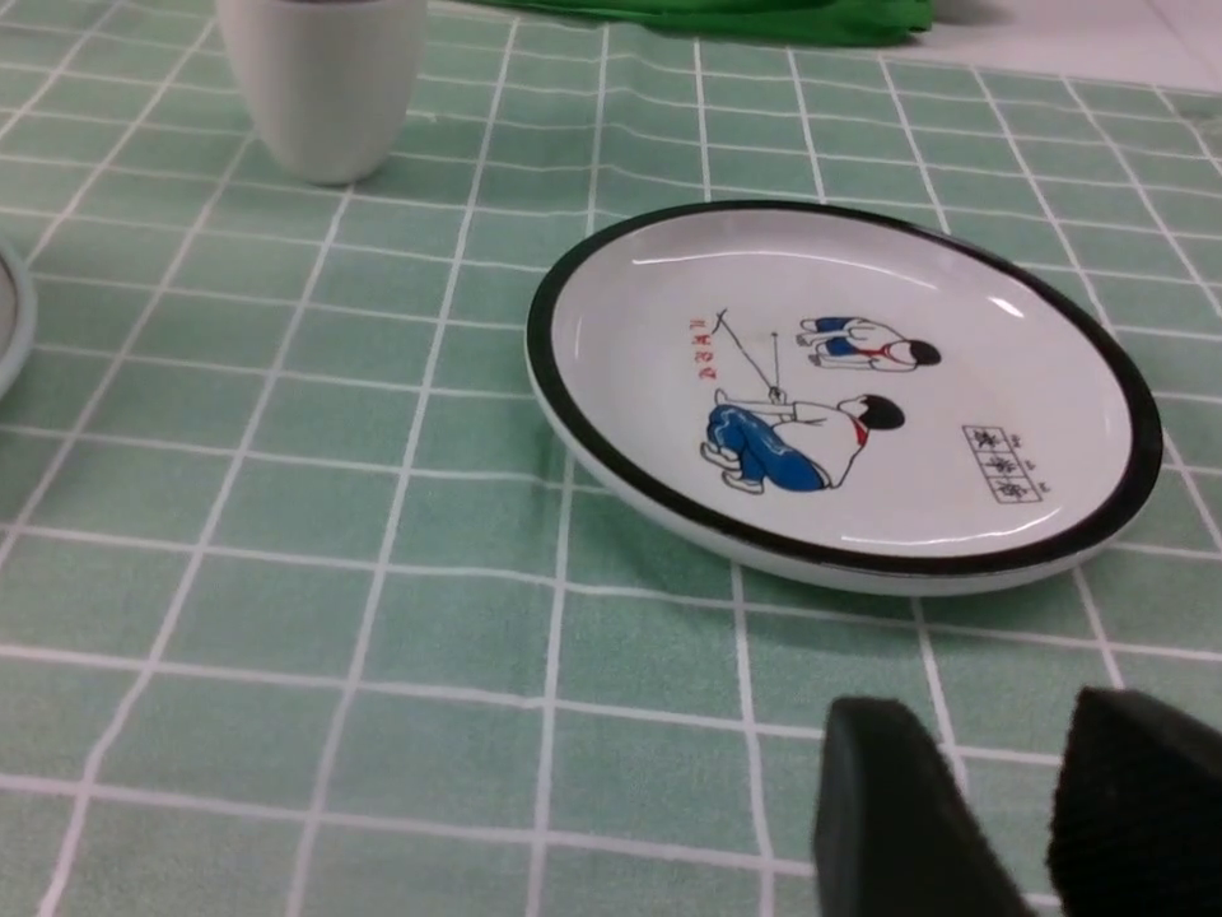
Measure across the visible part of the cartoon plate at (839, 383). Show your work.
Real span: about 18.8 cm
Edges: (529, 309), (1153, 488)
Apparent span = sqrt((1153 - 529)^2 + (488 - 309)^2) = 649 px
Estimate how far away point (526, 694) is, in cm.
27.7
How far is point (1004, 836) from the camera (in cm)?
26.0
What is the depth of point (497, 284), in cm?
41.3
